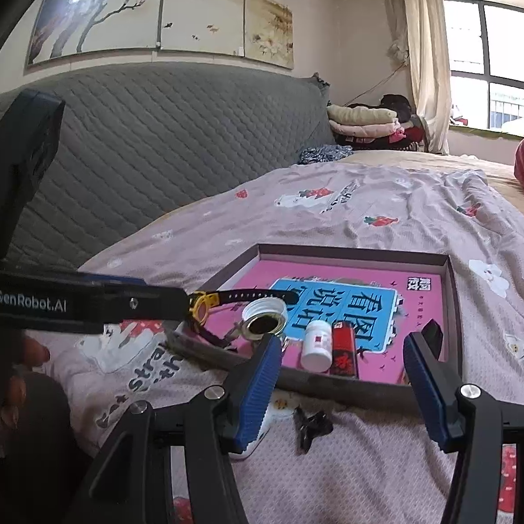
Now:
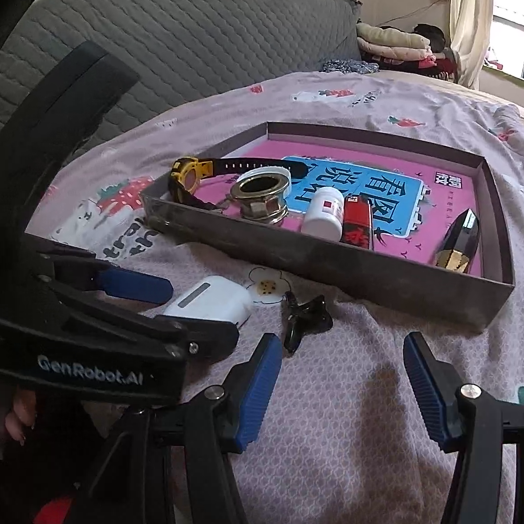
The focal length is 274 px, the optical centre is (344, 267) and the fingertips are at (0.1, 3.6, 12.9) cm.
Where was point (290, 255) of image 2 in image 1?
[295, 382]
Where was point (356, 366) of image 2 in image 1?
[353, 456]
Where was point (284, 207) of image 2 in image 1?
[285, 339]
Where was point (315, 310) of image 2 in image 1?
[319, 420]
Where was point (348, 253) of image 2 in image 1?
[338, 380]
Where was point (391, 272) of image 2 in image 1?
[370, 390]
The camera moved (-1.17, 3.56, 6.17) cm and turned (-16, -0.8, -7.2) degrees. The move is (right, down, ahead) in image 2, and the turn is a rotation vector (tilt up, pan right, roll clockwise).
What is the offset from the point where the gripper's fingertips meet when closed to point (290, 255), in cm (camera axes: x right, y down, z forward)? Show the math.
Match in image 1: (295, 382)
Lens distortion: too large to triangulate
Depth by eye ≈ 16.6 cm
Right of the camera = (x − centre x) × depth ÷ focal length = (290 − 344) × 16.6 ÷ 274 = -3.3 cm
Down from the camera = (y − centre y) × depth ÷ focal length = (255 − 267) × 16.6 ÷ 274 = -0.7 cm
Offset = (right, down, depth) − fingertips = (-3.3, -0.7, 16.6) − (0.1, 3.6, 12.9) = (-3.4, -4.3, 3.7) cm
Between the fingers? no
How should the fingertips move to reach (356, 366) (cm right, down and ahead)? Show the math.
Match in image 1: (353, 456)
Lens distortion: too large to triangulate
Depth by eye ≈ 13.8 cm
Right of the camera ≈ 0.6 cm
Down from the camera ≈ 5.2 cm
Offset = (right, down, depth) − fingertips = (0.6, 5.2, 13.8) − (0.1, 3.6, 12.9) = (0.5, 1.6, 0.9) cm
Between the fingers? maybe
